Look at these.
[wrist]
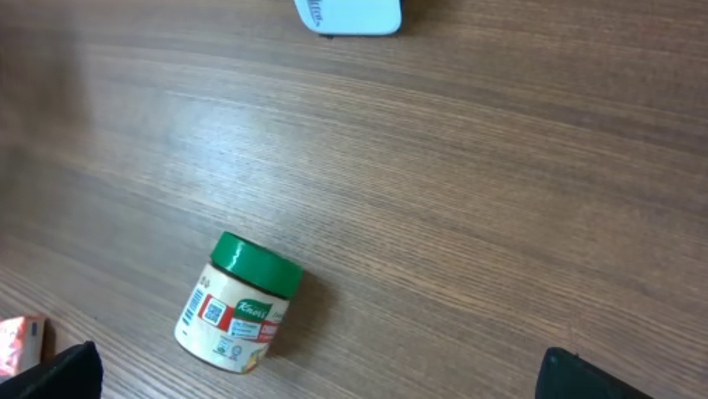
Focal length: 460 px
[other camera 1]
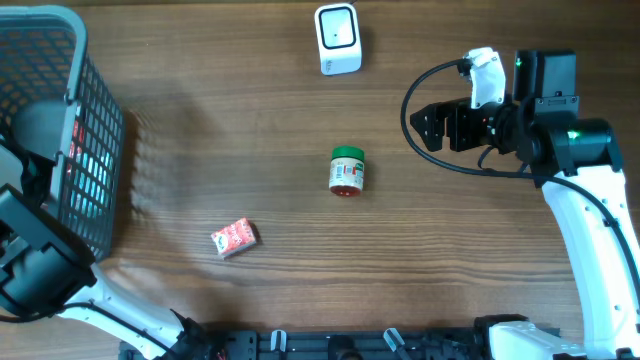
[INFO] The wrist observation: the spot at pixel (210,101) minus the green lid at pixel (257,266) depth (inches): 5.1
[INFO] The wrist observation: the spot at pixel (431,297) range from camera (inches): 13.0
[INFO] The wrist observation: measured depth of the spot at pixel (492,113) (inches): 14.0
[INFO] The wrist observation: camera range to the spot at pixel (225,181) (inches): 15.6
